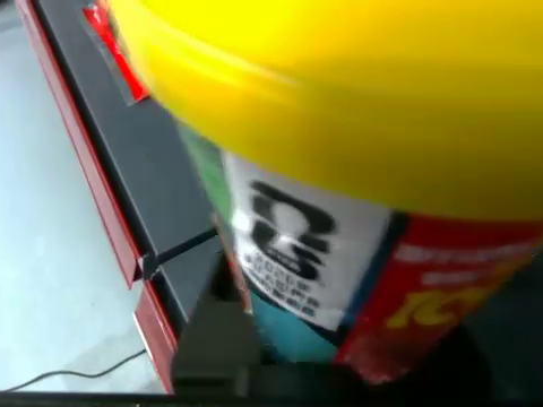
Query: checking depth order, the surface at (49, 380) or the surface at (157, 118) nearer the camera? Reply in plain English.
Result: The closer one is the surface at (157, 118).
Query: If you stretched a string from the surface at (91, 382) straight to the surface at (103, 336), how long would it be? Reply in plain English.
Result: I'd say 5 inches.
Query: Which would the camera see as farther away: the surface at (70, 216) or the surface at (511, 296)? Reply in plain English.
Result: The surface at (70, 216), it's more distant.
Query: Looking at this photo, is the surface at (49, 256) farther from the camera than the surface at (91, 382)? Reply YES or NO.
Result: YES
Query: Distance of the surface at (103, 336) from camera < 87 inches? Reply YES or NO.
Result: YES
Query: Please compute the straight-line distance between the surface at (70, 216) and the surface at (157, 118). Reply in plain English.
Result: Estimated: 49 inches.
